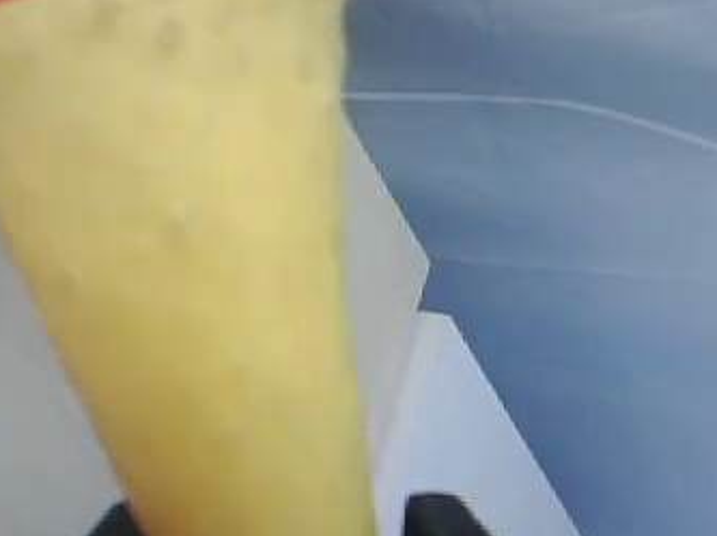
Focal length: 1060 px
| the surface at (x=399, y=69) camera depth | 70.4 cm |
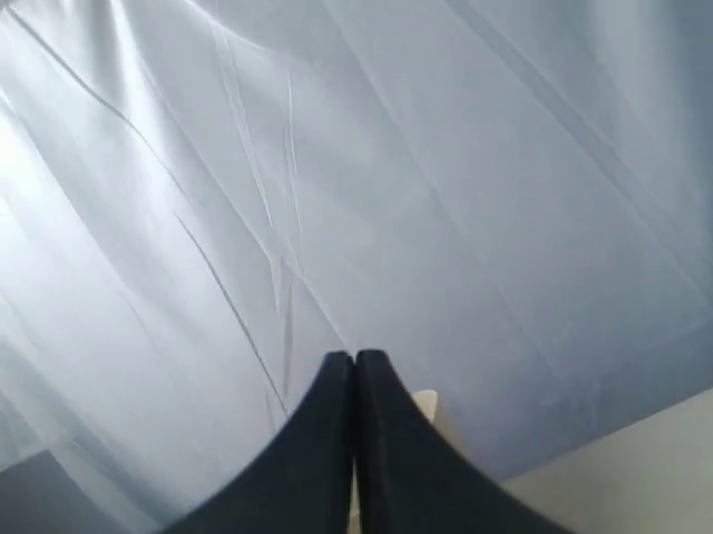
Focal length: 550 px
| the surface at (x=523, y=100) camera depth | 74.4 cm |
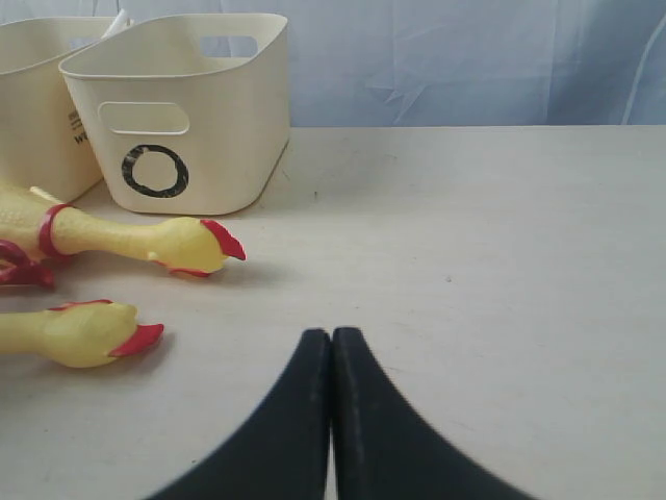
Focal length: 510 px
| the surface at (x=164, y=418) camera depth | 31.6 cm |
